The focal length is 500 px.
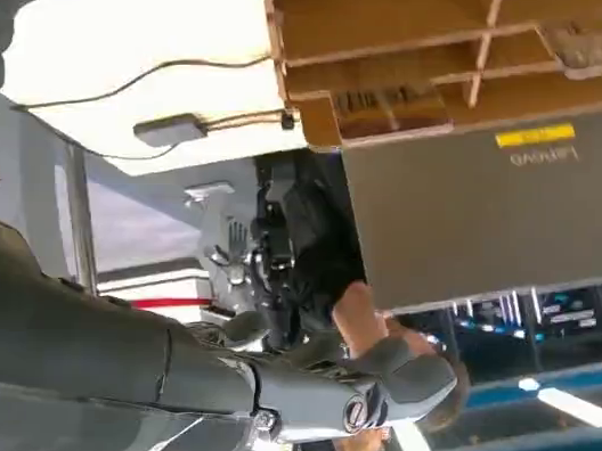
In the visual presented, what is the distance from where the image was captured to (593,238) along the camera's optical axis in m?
0.377

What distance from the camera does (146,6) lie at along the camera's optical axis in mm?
346

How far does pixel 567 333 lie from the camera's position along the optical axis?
5.837m

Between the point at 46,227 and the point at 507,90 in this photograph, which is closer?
the point at 507,90

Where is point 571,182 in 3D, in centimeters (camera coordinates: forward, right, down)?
(40.1, 22.8, -3.6)

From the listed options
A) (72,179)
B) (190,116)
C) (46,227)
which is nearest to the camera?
(190,116)

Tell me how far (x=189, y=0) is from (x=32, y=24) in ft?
0.352

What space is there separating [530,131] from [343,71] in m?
0.260

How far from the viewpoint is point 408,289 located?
38.3cm

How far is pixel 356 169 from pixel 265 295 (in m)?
1.809

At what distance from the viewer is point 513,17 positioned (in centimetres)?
21.5

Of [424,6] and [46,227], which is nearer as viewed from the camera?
[424,6]

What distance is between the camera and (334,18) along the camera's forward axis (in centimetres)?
22.9

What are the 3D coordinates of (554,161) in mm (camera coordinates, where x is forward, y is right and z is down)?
(414, 220, -56)

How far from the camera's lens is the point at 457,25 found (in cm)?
21.8

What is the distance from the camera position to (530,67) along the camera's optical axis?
237 millimetres

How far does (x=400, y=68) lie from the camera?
0.247 metres

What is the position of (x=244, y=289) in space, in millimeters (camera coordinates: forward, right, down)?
(2189, -245, 283)

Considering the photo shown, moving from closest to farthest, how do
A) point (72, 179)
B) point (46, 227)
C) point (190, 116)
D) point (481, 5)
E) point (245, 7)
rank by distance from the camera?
point (481, 5) < point (245, 7) < point (190, 116) < point (46, 227) < point (72, 179)

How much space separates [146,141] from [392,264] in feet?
1.094

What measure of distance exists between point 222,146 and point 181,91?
7.23 inches

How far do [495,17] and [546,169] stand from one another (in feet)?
0.785

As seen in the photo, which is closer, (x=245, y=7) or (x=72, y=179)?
(x=245, y=7)
